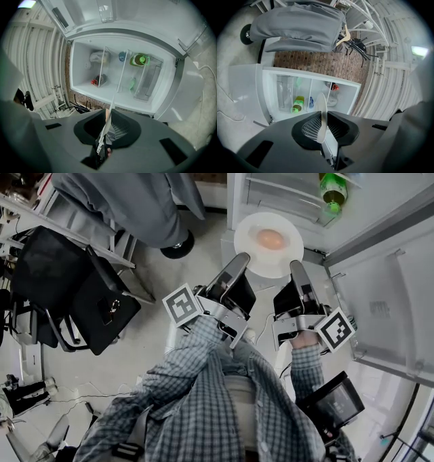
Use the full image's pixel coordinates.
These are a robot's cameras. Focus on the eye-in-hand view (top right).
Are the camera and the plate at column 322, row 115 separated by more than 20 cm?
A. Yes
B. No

B

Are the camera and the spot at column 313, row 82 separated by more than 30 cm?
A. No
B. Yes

B

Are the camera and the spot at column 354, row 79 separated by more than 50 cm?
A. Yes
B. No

A

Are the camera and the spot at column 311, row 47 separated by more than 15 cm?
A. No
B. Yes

B

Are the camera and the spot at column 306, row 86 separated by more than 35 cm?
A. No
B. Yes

B

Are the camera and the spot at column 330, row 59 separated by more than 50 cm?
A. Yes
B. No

A

